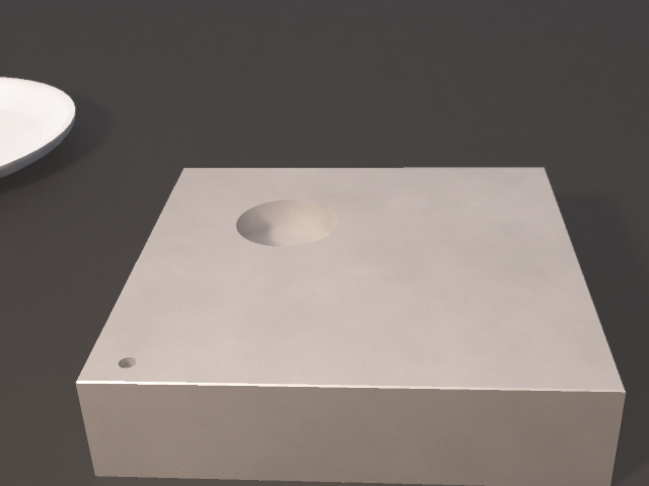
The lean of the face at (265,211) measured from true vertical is 0°.
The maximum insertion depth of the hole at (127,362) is 4 mm.
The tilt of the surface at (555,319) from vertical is 90°.
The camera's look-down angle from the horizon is 29°.
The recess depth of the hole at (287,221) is 12 mm.
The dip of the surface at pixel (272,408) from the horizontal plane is 90°.
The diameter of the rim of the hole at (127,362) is 6 mm.
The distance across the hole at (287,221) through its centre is 41 mm.
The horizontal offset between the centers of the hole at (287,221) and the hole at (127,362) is 104 mm.
